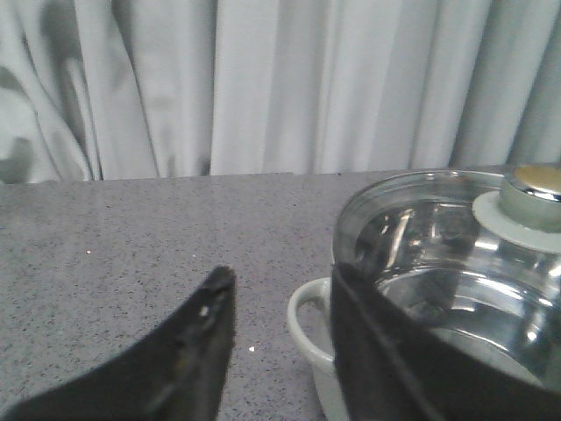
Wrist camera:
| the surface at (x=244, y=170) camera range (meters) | 0.674 |
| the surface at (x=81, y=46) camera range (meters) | 0.535 |
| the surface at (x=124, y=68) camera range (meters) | 0.571 |
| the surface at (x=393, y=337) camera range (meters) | 0.078 |
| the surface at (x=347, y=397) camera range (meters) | 0.100 |
